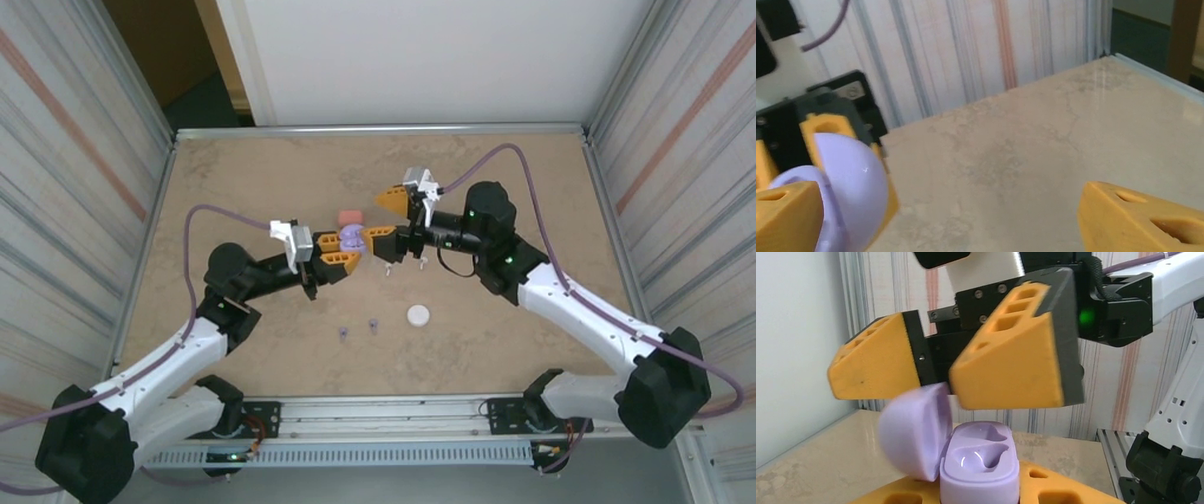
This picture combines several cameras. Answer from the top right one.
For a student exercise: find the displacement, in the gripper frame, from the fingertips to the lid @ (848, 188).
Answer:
left: 3.2cm, up: 0.3cm and forward: 0.3cm
